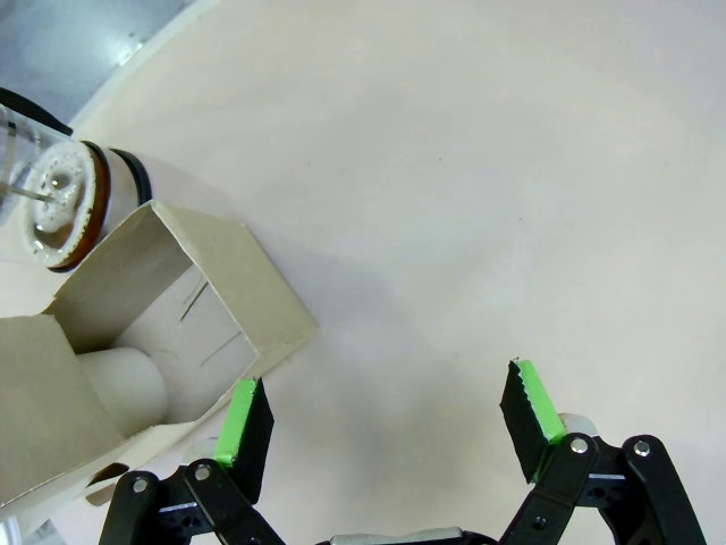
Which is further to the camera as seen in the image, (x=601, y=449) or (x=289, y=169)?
(x=289, y=169)

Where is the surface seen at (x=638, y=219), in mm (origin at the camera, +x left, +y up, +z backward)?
(-172, 37, -216)

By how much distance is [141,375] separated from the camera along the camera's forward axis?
238mm

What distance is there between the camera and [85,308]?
202 millimetres

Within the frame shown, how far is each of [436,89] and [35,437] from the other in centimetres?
27.9

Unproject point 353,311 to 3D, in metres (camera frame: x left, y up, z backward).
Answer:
(0.006, -0.019, -0.240)

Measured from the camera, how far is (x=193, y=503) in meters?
0.09

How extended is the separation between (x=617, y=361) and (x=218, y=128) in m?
0.30

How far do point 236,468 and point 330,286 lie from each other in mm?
153

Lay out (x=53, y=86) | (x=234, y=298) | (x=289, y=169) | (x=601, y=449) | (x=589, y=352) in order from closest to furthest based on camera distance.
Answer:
(x=601, y=449), (x=234, y=298), (x=589, y=352), (x=289, y=169), (x=53, y=86)

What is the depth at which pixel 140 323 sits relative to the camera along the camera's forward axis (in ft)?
0.85

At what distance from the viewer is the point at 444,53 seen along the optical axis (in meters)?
0.24

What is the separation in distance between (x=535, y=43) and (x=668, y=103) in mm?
105

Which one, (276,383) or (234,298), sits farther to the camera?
(276,383)

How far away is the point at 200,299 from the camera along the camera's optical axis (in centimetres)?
25.4

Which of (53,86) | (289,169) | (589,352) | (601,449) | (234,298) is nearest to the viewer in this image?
(601,449)

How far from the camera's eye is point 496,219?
0.23 m

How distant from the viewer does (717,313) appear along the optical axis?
204 millimetres

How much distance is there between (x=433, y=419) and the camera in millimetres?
230

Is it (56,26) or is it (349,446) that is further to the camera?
(56,26)

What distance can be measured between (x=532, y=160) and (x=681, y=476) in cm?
24.3

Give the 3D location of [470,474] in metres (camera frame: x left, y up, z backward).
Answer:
(-0.065, -0.118, -0.225)

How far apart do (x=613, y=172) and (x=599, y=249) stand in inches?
2.02
